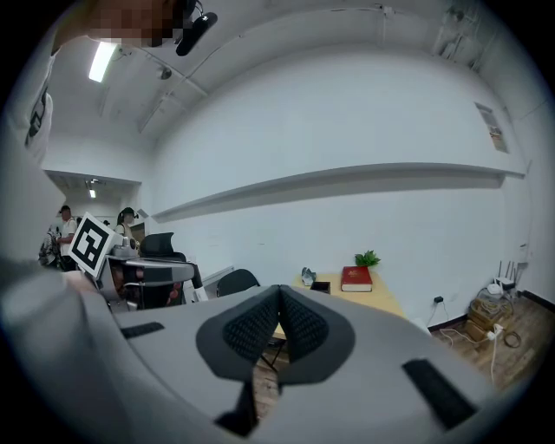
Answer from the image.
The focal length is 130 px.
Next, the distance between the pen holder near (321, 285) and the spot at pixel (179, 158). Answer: Around 227.8 cm.
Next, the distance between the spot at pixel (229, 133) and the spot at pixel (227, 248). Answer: Around 122.8 cm.
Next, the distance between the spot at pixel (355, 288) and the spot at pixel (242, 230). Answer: Around 106.8 cm.
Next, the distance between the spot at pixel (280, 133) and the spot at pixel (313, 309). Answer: Around 117.2 cm.
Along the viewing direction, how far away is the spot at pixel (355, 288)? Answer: Around 64.6 cm.
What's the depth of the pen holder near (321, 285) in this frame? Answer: Around 59.8 cm.
